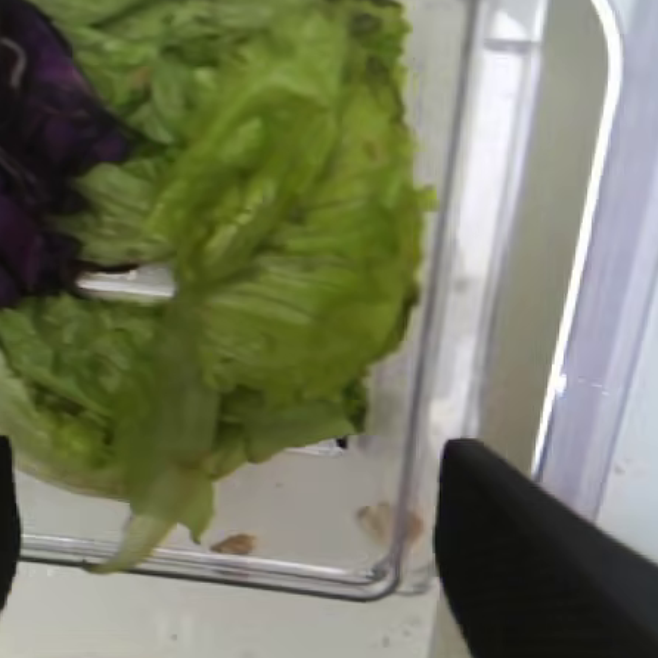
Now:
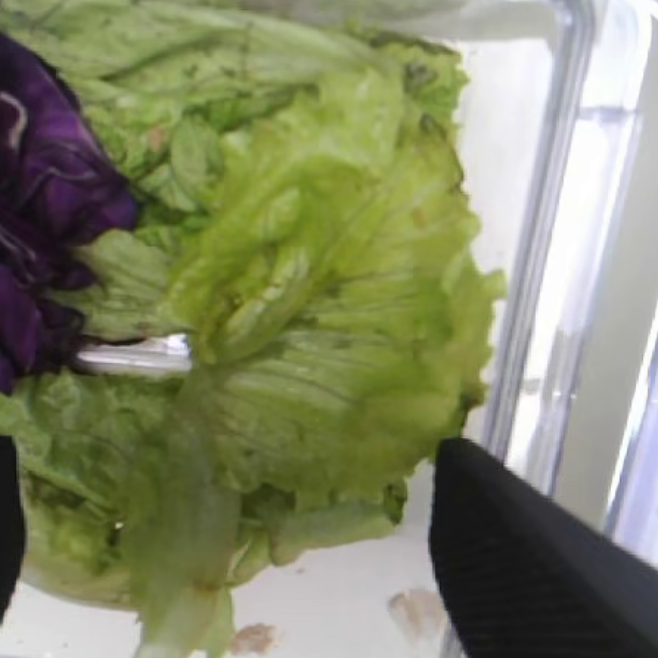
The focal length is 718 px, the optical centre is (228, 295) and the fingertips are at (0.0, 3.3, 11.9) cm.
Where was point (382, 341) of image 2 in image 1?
[341, 262]
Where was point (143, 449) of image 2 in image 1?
[135, 363]
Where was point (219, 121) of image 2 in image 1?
[192, 61]
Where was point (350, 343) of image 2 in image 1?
[314, 266]
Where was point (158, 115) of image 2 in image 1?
[140, 58]
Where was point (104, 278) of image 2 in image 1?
[96, 206]
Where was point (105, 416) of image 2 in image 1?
[101, 334]
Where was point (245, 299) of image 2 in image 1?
[221, 225]
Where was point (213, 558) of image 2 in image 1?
[193, 444]
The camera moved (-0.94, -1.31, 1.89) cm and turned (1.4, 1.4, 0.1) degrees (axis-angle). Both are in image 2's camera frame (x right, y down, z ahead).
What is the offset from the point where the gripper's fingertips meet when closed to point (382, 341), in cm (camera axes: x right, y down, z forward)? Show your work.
In image 1: (341, 262)
Lens distortion: small
Corrected for the turn = (341, 262) rotated by (-1.4, -1.4, -0.1) degrees = (323, 279)
Shift in y = 279 - 341 = -62 px
Pixels from centre = 279 - 295 = -16 px
Depth = (focal length * move down - pixels from centre * move ahead) / shift = (718 * (-1.31) - (-16) * 1.89) / (-62) = (-940.58 - (-30.24)) / (-62) = -910.34 / (-62) = 14.7 cm
Right of the camera = (x - centre x) * depth / focal length = (382 - 228) * 14.7 / 718 = 3.2 cm
Down from the camera = (y - centre y) * depth / focal length = (341 - 295) * 14.7 / 718 = 0.9 cm
Offset = (right, down, depth) - fingertips = (3.2, 0.9, 14.7) - (0.0, 3.3, 11.9) = (3.2, -2.4, 2.8) cm
Is that point where the fingertips would close? no
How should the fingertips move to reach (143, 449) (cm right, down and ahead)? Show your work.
In image 1: (135, 363)
Lens distortion: small
Corrected for the turn = (135, 363) rotated by (-1.4, -1.4, -0.1) degrees = (117, 381)
Shift in y = 381 - 449 = -68 px
Pixels from centre = 381 - 295 = 86 px
Depth = (focal length * move down - pixels from centre * move ahead) / shift = (718 * (-1.31) - 86 * 1.89) / (-68) = (-940.58 - 162.54) / (-68) = -1103.12 / (-68) = 16.2 cm
Right of the camera = (x - centre x) * depth / focal length = (143 - 228) * 16.2 / 718 = -1.9 cm
Down from the camera = (y - centre y) * depth / focal length = (449 - 295) * 16.2 / 718 = 3.5 cm
Offset = (right, down, depth) - fingertips = (-1.9, 3.5, 16.2) - (0.0, 3.3, 11.9) = (-1.9, 0.2, 4.3) cm
Is that point where the fingertips would close? no
